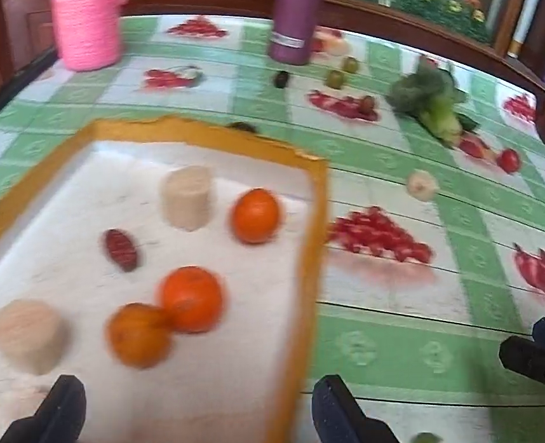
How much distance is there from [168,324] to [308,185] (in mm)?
148

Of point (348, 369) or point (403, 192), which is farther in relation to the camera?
point (403, 192)

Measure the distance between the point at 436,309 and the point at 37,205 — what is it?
0.939 ft

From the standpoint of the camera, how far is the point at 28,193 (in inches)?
8.79

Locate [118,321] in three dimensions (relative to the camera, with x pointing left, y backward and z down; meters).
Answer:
(0.072, -0.169, 0.047)

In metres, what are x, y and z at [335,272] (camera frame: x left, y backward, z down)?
(-0.042, -0.254, 0.032)

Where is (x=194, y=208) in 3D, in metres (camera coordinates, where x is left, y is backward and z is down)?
(0.048, -0.240, -0.009)

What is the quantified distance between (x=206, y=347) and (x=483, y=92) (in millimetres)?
648

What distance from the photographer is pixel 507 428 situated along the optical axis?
0.194 metres

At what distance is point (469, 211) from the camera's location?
0.346m

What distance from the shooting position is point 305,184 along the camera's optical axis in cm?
28.3

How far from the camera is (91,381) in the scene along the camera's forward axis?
16.7 cm

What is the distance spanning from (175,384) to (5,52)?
58.12 inches

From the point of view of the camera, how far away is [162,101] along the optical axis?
37.5cm

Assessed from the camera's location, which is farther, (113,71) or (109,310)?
(113,71)

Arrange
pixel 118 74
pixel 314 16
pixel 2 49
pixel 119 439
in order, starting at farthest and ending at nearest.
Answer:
1. pixel 2 49
2. pixel 314 16
3. pixel 118 74
4. pixel 119 439

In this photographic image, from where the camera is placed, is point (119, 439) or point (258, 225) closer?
point (119, 439)

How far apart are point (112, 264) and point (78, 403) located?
14.2cm

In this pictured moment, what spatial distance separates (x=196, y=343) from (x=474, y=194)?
326mm

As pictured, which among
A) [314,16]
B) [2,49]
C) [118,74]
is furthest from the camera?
[2,49]

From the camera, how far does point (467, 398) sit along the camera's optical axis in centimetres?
20.6

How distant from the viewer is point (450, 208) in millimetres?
342

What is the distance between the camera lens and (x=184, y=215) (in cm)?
24.2
